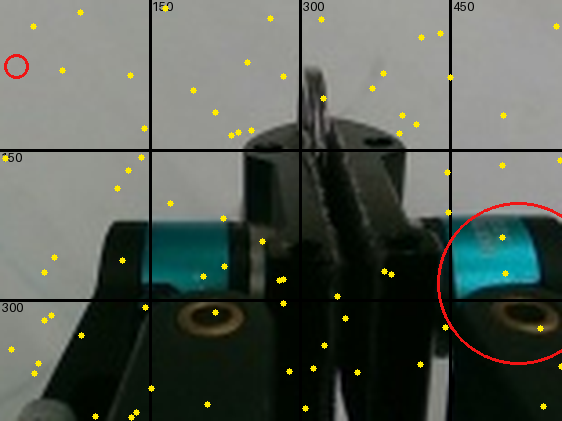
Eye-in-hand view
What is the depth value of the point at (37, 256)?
It's roughly 16.8 cm from the lens.
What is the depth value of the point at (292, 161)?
About 9.9 cm from the camera.
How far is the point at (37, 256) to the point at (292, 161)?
About 8.9 cm apart.
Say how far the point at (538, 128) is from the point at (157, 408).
Roughly 14.3 cm in a straight line.
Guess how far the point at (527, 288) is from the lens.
Looks like 7.5 cm.
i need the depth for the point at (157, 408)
5.9 cm, roughly.
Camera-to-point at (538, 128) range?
It's 18.1 cm away.
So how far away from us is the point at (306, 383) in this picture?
Looks like 8.0 cm.
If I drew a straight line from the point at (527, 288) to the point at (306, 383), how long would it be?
The distance is about 2.3 cm.
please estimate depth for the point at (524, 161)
Maybe 17.8 cm.
